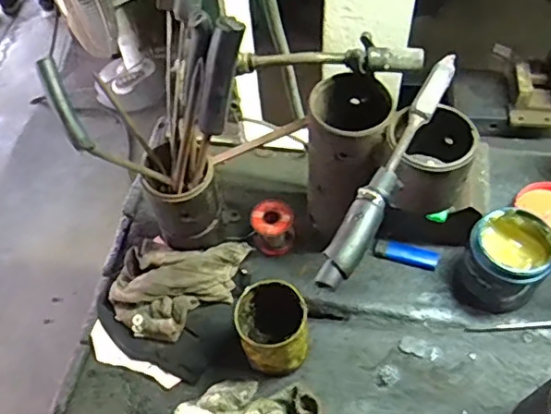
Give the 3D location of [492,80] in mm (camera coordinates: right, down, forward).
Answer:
(457, -266, 1205)

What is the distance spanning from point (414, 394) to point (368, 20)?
52.6 cm

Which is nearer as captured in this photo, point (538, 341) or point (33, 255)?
point (538, 341)

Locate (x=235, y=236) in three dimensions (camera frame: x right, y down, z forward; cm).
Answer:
(-5.6, 4.1, 79.5)

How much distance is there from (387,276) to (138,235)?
0.341 metres

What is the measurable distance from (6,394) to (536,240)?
1447mm

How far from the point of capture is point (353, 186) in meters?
0.635

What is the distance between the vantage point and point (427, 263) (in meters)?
0.742

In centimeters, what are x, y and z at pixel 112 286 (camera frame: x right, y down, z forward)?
(-21.0, 10.3, 73.5)

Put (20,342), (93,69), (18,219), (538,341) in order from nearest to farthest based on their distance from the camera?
1. (538,341)
2. (20,342)
3. (18,219)
4. (93,69)

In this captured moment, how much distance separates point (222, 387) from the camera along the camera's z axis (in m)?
0.642

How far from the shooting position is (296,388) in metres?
0.648

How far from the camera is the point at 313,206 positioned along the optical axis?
2.349 feet

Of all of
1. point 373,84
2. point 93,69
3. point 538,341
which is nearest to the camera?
point 373,84

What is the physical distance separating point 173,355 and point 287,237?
0.701ft

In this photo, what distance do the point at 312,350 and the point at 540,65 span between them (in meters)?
0.757

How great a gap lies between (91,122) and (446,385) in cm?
182.3

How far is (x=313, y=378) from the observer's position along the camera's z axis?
26.76 inches

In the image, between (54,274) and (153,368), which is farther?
(54,274)

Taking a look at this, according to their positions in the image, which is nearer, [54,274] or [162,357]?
[162,357]

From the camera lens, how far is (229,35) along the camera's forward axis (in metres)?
0.507

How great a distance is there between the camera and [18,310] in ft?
5.541

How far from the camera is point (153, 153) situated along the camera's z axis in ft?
2.101
